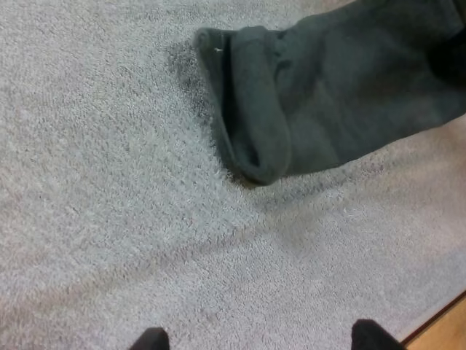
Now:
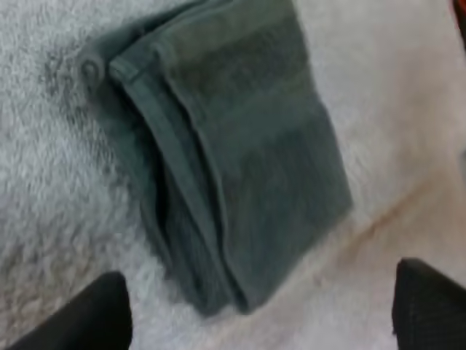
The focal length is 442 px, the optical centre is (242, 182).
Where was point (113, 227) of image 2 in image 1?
[196, 122]
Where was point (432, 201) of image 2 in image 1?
[447, 149]
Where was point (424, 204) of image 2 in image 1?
[438, 150]
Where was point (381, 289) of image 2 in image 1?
[397, 202]
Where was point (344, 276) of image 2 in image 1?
[363, 185]
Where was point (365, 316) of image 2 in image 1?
[382, 217]
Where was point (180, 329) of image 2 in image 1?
[239, 189]
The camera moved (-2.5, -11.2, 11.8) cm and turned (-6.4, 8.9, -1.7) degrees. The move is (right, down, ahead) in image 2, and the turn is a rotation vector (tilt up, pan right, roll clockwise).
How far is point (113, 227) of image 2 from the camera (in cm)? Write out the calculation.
In image 1: (196, 122)
Lens distortion: small
With the camera's turn undone = (196, 122) rotated by (6.4, -8.9, 1.7) degrees = (126, 66)
Disparity in y = 66 - 227 = -161 px
Pixels from centre = 66 - 182 = -116 px
Depth = (focal length · move down - pixels from centre · move ahead) / disparity = (442 · (-11.2) - (-116) · 11.8) / (-161) = (-4950.4 - (-1368.8)) / (-161) = -3581.6 / (-161) = 22.2 cm
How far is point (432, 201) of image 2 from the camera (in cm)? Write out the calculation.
In image 1: (447, 149)
Lens distortion: small
With the camera's turn undone = (447, 149) rotated by (6.4, -8.9, 1.7) degrees = (372, 107)
Disparity in y = 107 - 201 = -94 px
Pixels from centre = 107 - 182 = -75 px
Depth = (focal length · move down - pixels from centre · move ahead) / disparity = (442 · (-11.2) - (-75) · 11.8) / (-94) = (-4950.4 - (-885)) / (-94) = -4065.4 / (-94) = 43.2 cm
